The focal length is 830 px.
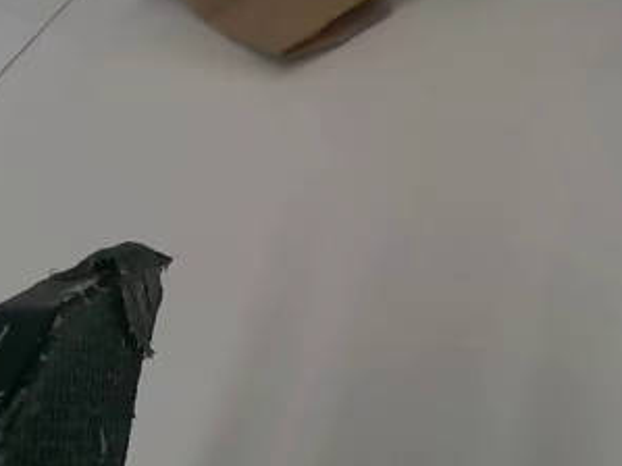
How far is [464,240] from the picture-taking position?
0.26 meters

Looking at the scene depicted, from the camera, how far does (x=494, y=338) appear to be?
235 mm

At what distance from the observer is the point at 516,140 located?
289mm

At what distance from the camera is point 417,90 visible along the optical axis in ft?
1.04

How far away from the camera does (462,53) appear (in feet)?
1.07

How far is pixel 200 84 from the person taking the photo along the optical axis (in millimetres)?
340

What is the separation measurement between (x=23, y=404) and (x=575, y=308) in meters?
0.20

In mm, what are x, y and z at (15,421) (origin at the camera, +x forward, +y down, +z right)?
(68, 15, -24)

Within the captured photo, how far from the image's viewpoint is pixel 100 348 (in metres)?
0.09

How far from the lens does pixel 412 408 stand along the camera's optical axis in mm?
224

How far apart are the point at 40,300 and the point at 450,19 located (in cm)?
29.1

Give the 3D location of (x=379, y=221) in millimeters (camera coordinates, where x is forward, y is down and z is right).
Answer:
(272, -4, 23)

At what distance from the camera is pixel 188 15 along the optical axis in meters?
0.38

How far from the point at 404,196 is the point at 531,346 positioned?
7.2 cm

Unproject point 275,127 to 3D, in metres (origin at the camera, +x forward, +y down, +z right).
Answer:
(0.314, -0.040, -0.013)

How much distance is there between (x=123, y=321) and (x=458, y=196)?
0.637 feet

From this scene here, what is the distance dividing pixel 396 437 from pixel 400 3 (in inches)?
8.22
